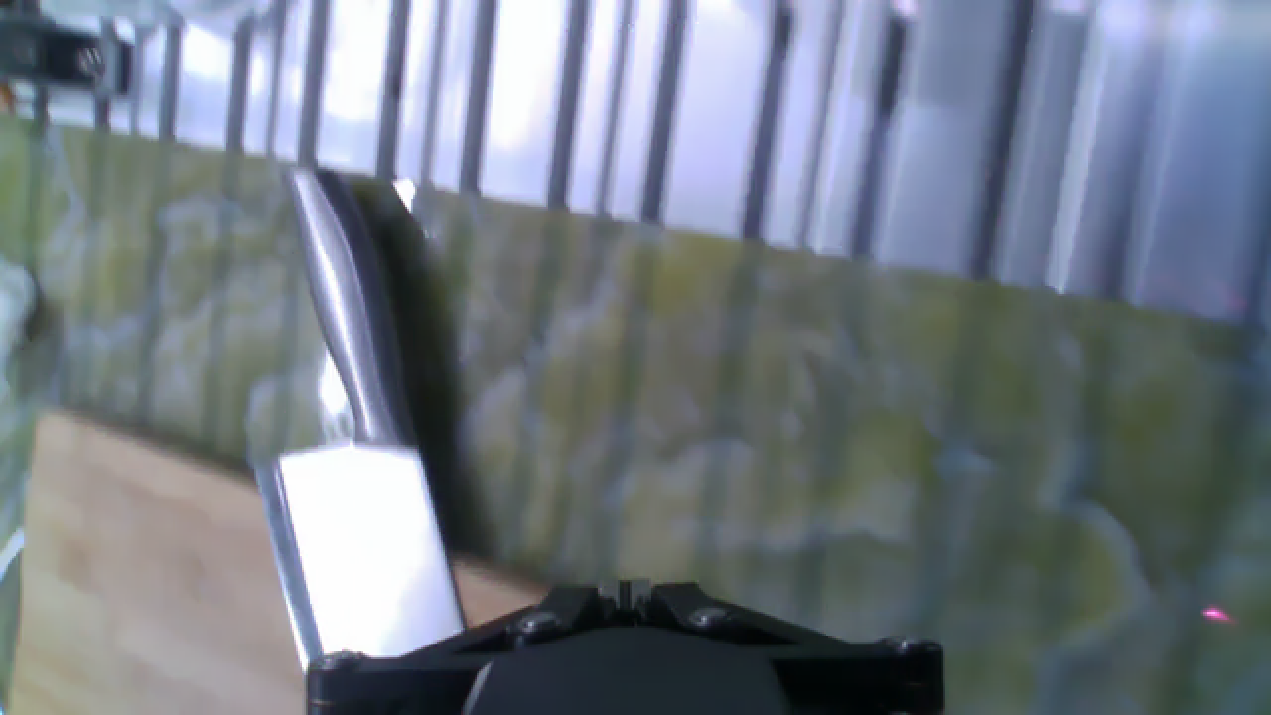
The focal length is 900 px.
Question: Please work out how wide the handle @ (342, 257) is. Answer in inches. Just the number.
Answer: 1.2

